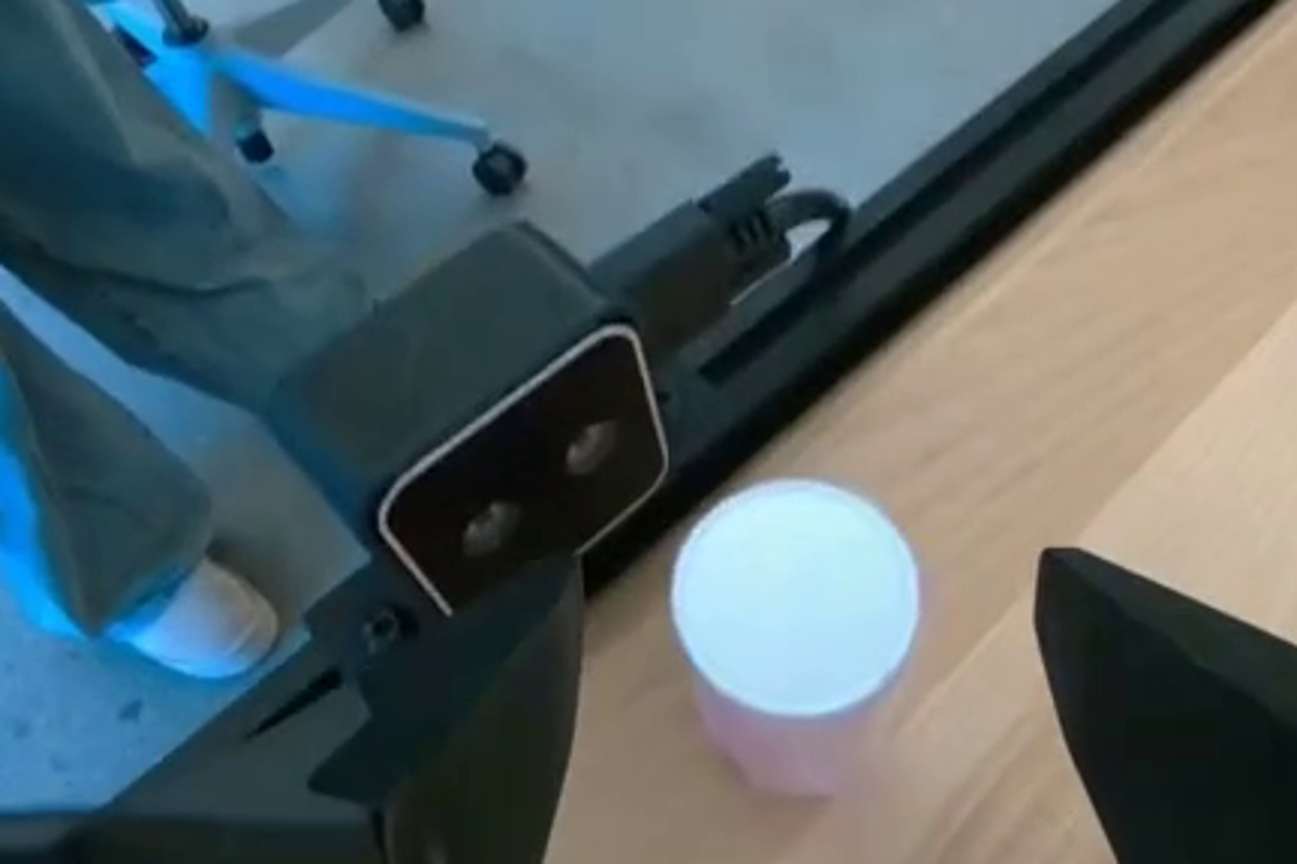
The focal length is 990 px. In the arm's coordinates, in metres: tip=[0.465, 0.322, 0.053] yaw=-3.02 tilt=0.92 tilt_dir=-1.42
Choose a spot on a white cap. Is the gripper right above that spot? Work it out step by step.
White cap: at (795, 618)
Going straight down, the gripper lands at: (830, 603)
Offset right in the image ≈ -0.003 m
Offset up in the image ≈ -0.004 m
Image right, in the arm's axes = (cos(yaw), sin(yaw)) = (cos(-3.02), sin(-3.02)) = (-0.993, -0.121)
Image up, in the arm's axes = (-sin(yaw), cos(yaw)) = (0.121, -0.993)
Move = offset right × image right + offset up × image up = -0.003 × (-0.993, -0.121) + (-0.004) × (0.121, -0.993) = (0.002, 0.004) m
New position = tip + move = (0.465, 0.322) + (0.002, 0.004) = (0.467, 0.326) m
Distance to move = √(0.002² + 0.004²) = 0.004 m
Lined up (within 0.02 m)? 0.004 < 0.02, so yes
